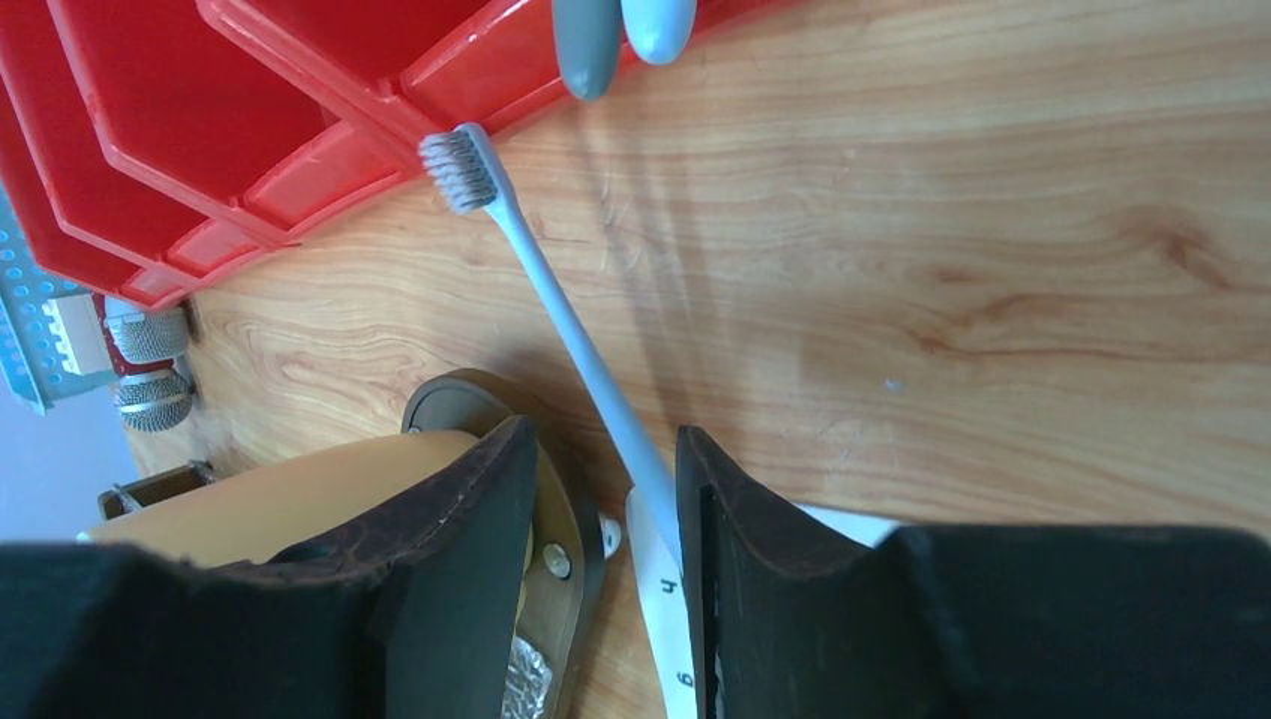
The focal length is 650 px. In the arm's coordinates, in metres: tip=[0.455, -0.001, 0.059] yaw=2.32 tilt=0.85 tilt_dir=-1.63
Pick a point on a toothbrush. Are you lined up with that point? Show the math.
Toothbrush: at (651, 33)
Where the gripper would land if lowered vertically: (635, 417)
Error right in the picture ≈ 0.026 m
Error up in the picture ≈ 0.079 m
Picture right, in the arm's axes = (cos(yaw), sin(yaw)) = (cos(2.32), sin(2.32)) = (-0.681, 0.732)
Picture up, in the arm's axes = (-sin(yaw), cos(yaw)) = (-0.732, -0.681)
Move = error right * picture right + error up * picture up = 0.026 * (-0.681, 0.732) + 0.079 * (-0.732, -0.681) = (-0.076, -0.035) m
Target = tip + move = (0.455, -0.001) + (-0.076, -0.035) = (0.379, -0.036) m
Length of the move = sqrt((-0.076)^2 + (-0.035)^2) = 0.084 m
Lined up (within 0.02 m)? 0.084 >= 0.02, so no
